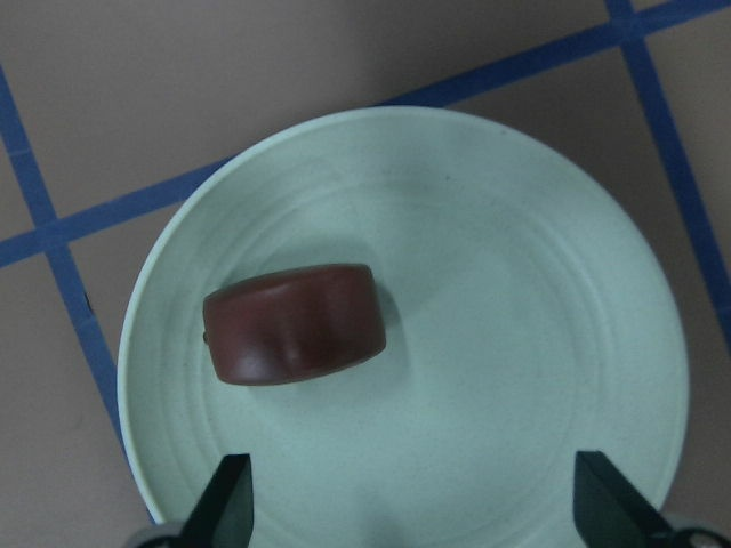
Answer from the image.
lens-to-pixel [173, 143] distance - 8.1 inches.
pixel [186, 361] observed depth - 7.9 inches.
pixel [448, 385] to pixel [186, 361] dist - 4.0 inches.
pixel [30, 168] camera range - 8.2 inches.
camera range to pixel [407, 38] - 8.0 inches.
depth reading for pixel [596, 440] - 8.0 inches.
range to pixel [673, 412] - 7.4 inches.
